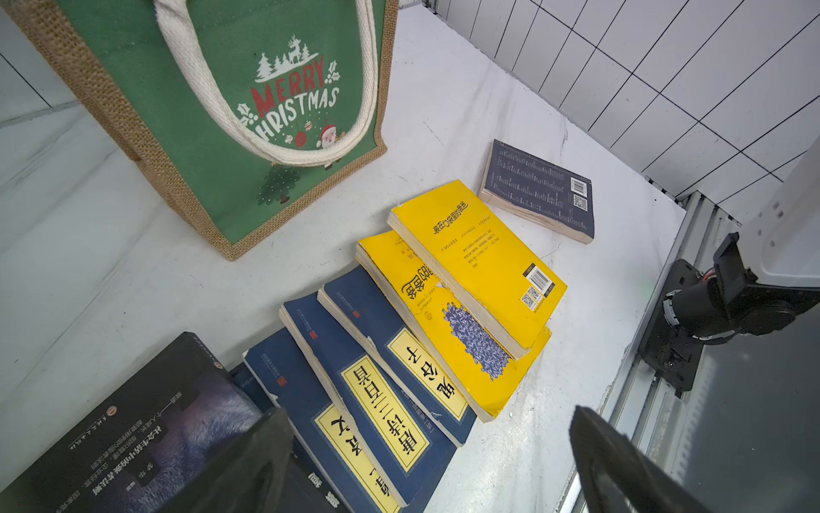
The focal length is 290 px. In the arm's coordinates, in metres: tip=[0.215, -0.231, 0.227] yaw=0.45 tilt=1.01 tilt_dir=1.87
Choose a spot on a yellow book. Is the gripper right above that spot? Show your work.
Yellow book: pixel (485, 375)
Going straight down, the gripper lands at: (379, 430)
Error right in the picture ≈ 0.099 m
Error up in the picture ≈ 0.044 m
Picture right, in the arm's axes = (cos(yaw), sin(yaw)) = (cos(0.45), sin(0.45)) = (0.900, 0.435)
Picture up, in the arm's axes = (-sin(yaw), cos(yaw)) = (-0.435, 0.900)
Move = error right × picture right + error up × picture up = 0.099 × (0.900, 0.435) + 0.044 × (-0.435, 0.900) = (0.070, 0.083) m
Target = tip + move = (0.215, -0.231) + (0.070, 0.083) = (0.285, -0.148) m
Distance to move = √(0.070² + 0.083²) = 0.109 m
Lined up (within 0.02 m)? 0.109 ≥ 0.02, so no
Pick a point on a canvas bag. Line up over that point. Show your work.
Canvas bag: pixel (215, 111)
Going straight down, the gripper lands at: (379, 430)
Error right in the picture ≈ -0.122 m
Error up in the picture ≈ 0.154 m
Picture right, in the arm's axes = (cos(yaw), sin(yaw)) = (cos(0.45), sin(0.45)) = (0.900, 0.435)
Picture up, in the arm's axes = (-sin(yaw), cos(yaw)) = (-0.435, 0.900)
Move = error right × picture right + error up × picture up = -0.122 × (0.900, 0.435) + 0.154 × (-0.435, 0.900) = (-0.177, 0.086) m
Target = tip + move = (0.215, -0.231) + (-0.177, 0.086) = (0.038, -0.145) m
Distance to move = √((-0.177)² + 0.086²) = 0.197 m
Lined up before moving (within 0.02 m)? 0.197 ≥ 0.02, so no
